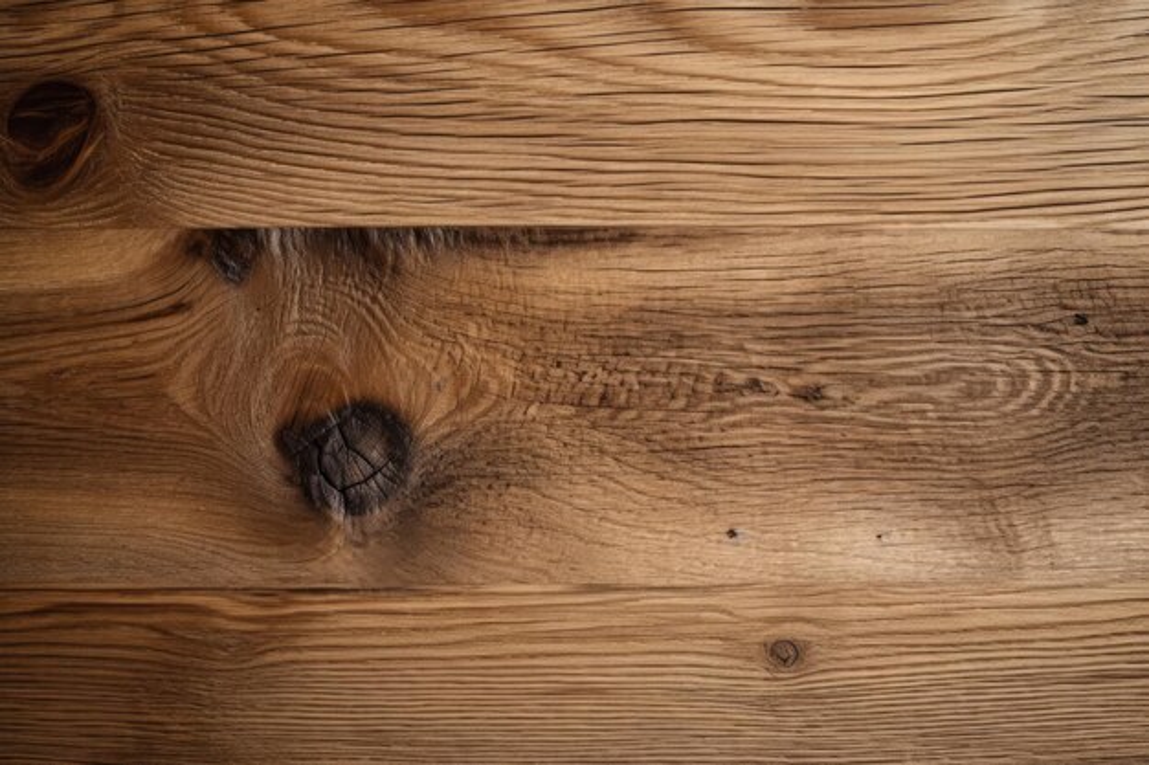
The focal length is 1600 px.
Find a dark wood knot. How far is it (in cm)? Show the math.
Position in the image: (351, 457)
Edges: (296, 466), (410, 448)
Size in the image = sqrt((410 - 296)^2 + (466 - 448)^2) = 115 px
Physical size: about 3.6 cm
Distance from the camera = focal length * physical size / size in the image = 1600 * 3.6 / 115 = 50.1 cm
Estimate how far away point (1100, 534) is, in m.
0.498
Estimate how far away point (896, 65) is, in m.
0.500
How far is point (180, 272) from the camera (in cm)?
50.5
